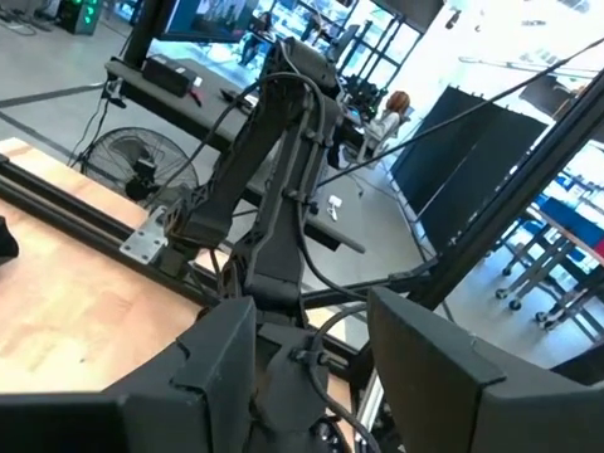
depth of the point at <379, 332>: 10 cm
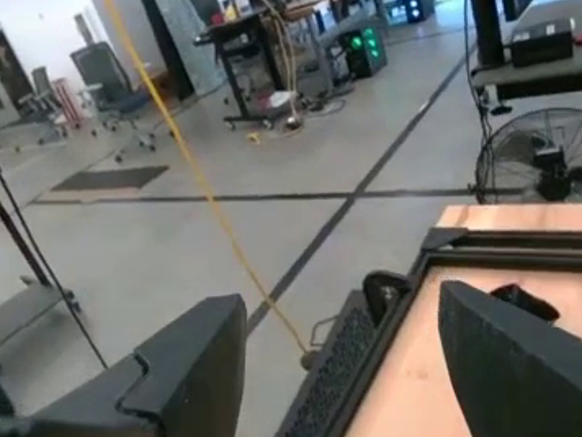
depth of the point at <541, 149>: 188 cm
